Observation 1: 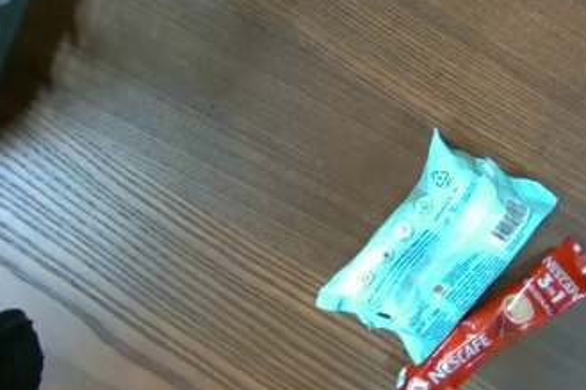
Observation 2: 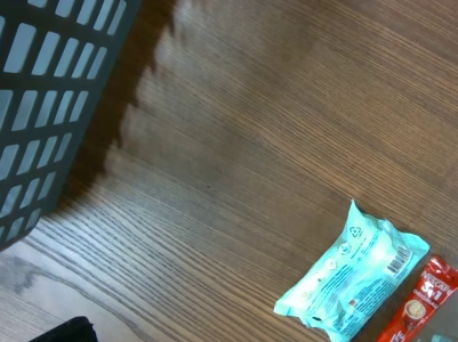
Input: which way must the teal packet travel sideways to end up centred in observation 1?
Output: Left
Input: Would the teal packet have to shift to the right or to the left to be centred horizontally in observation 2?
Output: Left
